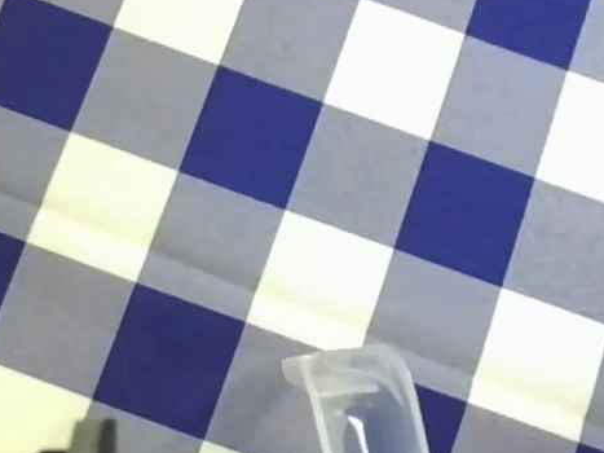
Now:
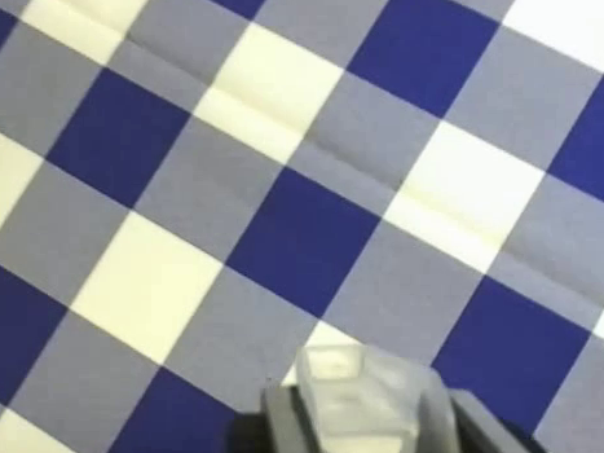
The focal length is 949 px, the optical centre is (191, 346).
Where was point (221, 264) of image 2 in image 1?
[90, 400]
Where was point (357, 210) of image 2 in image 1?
[219, 317]
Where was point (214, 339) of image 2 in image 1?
out of view
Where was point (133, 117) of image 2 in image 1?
out of view
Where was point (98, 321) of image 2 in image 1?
out of view
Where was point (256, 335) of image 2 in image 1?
out of view
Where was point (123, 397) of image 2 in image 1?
out of view
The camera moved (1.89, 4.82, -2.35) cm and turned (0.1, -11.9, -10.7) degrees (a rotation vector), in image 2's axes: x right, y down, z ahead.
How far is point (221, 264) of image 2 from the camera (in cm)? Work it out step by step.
In image 1: (90, 400)
Lens distortion: small
With the camera's turn undone = (90, 400) rotated by (-0.1, 11.9, 10.7) degrees = (278, 400)
Disparity in y = 400 − 264 = 136 px
Pixels from centre = 400 − 346 = 54 px
Depth = (focal length × move down − pixels from centre × move ahead) / disparity = (949 × 4.82 − 54 × (-2.35)) / 136 = (4574.18 − (-126.9)) / 136 = 4701.08 / 136 = 34.6 cm
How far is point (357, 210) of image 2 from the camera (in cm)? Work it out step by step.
In image 1: (219, 317)
Lens distortion: small
With the camera's turn undone = (219, 317) rotated by (-0.1, 11.9, 10.7) degrees = (424, 342)
Disparity in y = 342 − 210 = 132 px
Pixels from centre = 342 − 346 = -4 px
Depth = (focal length × move down − pixels from centre × move ahead) / disparity = (949 × 4.82 − (-4) × (-2.35)) / 132 = (4574.18 − 9.4) / 132 = 4564.78 / 132 = 34.6 cm
